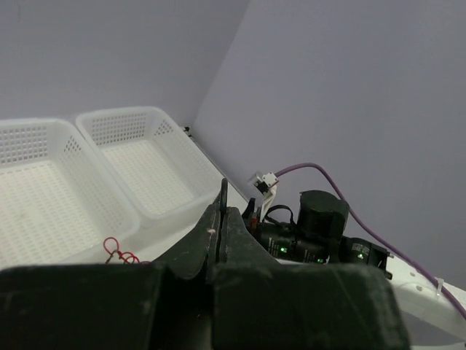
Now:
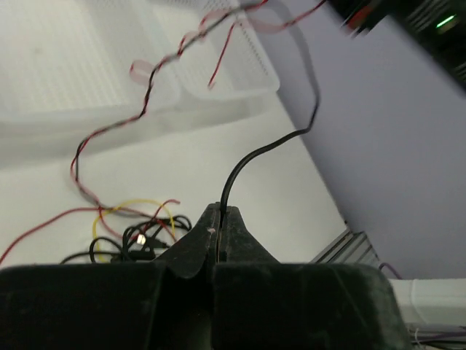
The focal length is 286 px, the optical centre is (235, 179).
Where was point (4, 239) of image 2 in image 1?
out of view
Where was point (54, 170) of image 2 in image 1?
hidden
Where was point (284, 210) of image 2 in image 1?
hidden
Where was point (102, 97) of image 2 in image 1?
[78, 237]
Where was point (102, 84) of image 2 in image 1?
[77, 226]
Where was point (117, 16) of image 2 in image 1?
[82, 170]
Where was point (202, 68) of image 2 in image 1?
[160, 185]
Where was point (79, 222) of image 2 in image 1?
out of view
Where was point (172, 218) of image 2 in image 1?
hidden
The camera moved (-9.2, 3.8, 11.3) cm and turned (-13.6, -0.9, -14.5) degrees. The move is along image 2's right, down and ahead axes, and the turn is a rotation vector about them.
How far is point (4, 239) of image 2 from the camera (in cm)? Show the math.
Match in image 1: out of view, so can't triangulate
Depth ≈ 34.7 cm
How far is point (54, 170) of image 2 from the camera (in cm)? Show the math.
Match in image 1: hidden, so can't triangulate
Depth ≈ 40.7 cm
